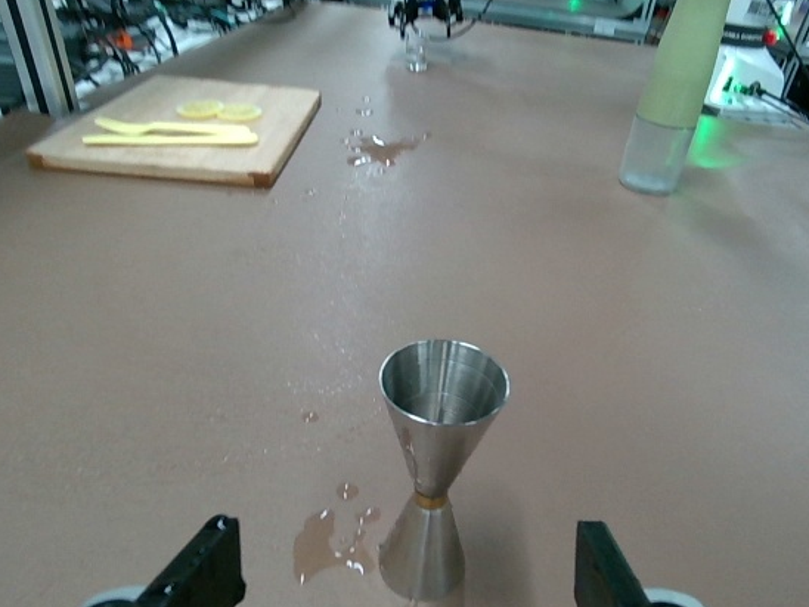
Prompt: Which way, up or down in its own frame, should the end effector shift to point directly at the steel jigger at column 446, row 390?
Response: up

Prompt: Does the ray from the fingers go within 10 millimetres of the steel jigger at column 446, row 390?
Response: no

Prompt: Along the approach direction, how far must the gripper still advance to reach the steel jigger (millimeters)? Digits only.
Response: 69

